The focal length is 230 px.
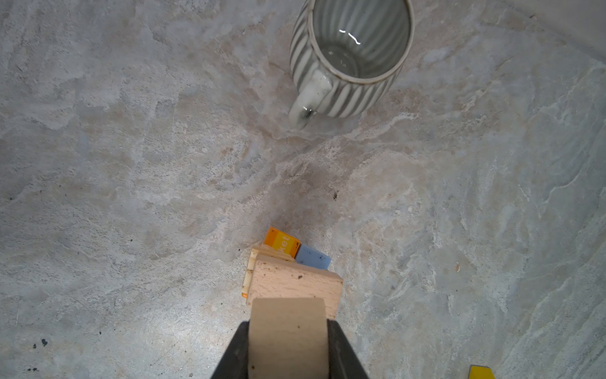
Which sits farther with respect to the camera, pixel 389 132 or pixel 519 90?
pixel 519 90

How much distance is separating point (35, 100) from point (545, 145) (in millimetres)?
575

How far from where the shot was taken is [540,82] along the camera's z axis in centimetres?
31.8

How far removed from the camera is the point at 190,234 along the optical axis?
0.736ft

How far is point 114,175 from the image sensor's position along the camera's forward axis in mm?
212

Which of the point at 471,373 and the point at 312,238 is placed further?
the point at 471,373

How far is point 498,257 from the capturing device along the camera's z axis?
299 mm

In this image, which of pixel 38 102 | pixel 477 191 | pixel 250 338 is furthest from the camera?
pixel 477 191

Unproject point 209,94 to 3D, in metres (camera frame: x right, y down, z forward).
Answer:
(-0.098, -0.091, 0.234)

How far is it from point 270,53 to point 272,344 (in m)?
0.255

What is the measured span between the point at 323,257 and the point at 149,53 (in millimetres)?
251

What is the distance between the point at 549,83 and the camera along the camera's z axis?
32.1cm

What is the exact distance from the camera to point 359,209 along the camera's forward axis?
0.263 m

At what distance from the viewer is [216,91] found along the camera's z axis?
23.6 cm

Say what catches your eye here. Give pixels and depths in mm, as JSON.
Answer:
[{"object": "plain pale wood block", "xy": [287, 340], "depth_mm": 83}]

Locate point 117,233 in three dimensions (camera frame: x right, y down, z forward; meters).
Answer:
(-0.186, 0.041, 0.210)

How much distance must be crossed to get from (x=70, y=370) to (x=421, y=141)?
43.9cm

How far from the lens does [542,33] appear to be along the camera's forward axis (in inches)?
12.64
